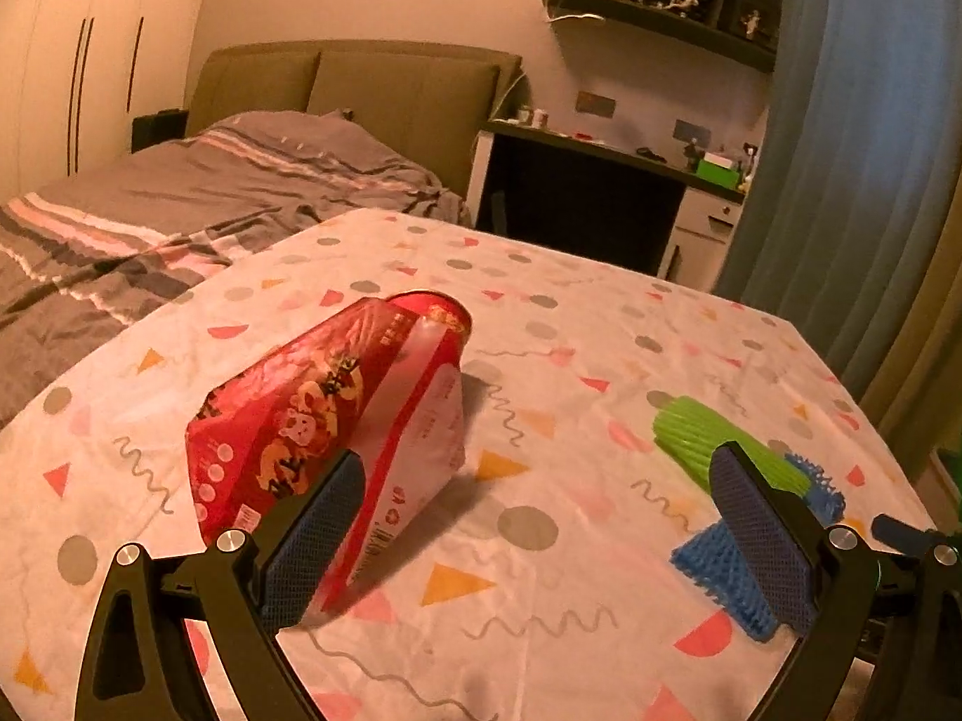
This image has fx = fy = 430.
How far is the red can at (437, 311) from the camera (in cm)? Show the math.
Actual size ≈ 5.4 cm
Opposite edges: (409, 290), (470, 335)
Size in the image = √((470 − 409)² + (335 − 290)²) = 76 px
Depth = focal length × actual size ÷ size in the image = 430 × 5.4 ÷ 76 = 30.6 cm
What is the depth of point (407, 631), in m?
0.15
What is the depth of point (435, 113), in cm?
155.4
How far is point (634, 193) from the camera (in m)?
1.47
